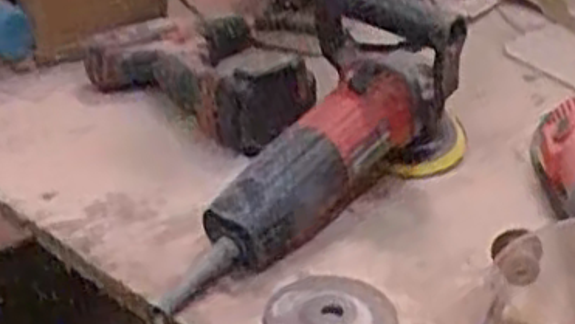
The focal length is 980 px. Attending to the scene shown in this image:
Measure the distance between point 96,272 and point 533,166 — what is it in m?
0.37

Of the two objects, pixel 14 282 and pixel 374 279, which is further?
pixel 14 282

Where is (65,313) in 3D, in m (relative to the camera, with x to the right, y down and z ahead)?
(-0.284, 0.195, 1.262)

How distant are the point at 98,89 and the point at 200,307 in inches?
13.78

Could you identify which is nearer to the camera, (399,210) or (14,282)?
(399,210)

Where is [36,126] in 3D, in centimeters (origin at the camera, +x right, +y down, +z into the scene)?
(-22.6, -3.2, 89.0)

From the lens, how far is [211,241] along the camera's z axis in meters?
0.71

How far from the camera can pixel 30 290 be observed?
126.6 centimetres

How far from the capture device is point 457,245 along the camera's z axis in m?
0.72

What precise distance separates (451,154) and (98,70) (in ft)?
1.11

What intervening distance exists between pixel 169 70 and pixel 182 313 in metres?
0.32

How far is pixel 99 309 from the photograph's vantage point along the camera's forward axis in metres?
1.22

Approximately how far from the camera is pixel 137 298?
0.67 meters

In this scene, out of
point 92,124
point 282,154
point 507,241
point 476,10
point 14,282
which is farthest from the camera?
point 14,282

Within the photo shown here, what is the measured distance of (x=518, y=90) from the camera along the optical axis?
0.97 m

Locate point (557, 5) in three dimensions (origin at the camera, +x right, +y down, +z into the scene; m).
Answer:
(0.297, -0.172, 1.082)

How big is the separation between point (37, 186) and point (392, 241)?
11.04 inches

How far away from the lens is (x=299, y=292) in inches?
26.13

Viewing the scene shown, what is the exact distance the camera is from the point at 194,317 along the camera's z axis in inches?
25.42

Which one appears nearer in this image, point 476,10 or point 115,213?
point 115,213

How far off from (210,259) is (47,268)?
2.012 feet

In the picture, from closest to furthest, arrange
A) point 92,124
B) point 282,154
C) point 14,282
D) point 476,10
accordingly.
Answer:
1. point 282,154
2. point 92,124
3. point 476,10
4. point 14,282

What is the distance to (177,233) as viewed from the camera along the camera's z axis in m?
0.73
